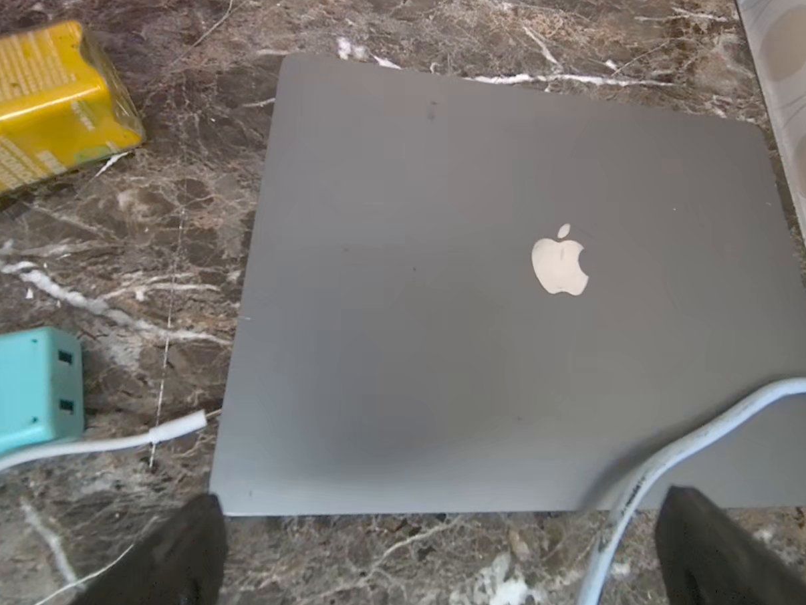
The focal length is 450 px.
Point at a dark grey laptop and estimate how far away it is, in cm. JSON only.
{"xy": [432, 387], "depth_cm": 20.4}
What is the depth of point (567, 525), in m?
0.208
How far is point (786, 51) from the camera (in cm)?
39.7
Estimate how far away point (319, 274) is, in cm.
21.1
